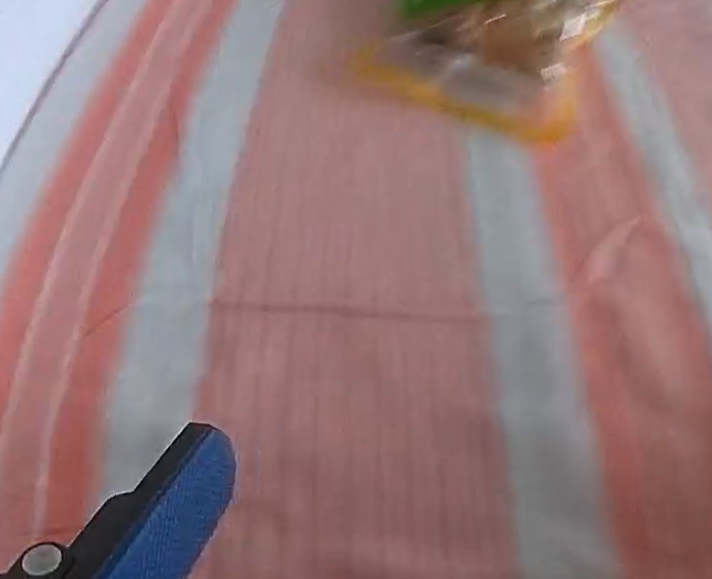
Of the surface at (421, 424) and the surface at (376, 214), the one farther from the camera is the surface at (376, 214).
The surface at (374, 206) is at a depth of 8.7in.
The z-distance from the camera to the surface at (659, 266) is 8.2in.
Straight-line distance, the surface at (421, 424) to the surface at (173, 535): 3.8in.
